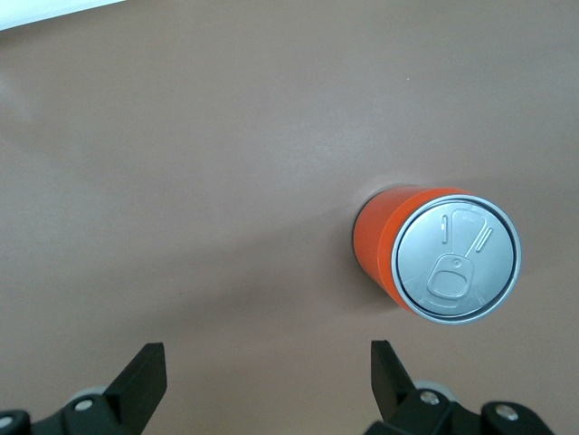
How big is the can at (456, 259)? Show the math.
Physical size ~ 24.7 cm
Edge pixels: (359, 213), (513, 286)
Size in pixels = sqrt((513 - 359)**2 + (286 - 213)**2) = 170 px
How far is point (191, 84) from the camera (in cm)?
60.3
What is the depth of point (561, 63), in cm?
60.4
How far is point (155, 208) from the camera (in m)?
0.626
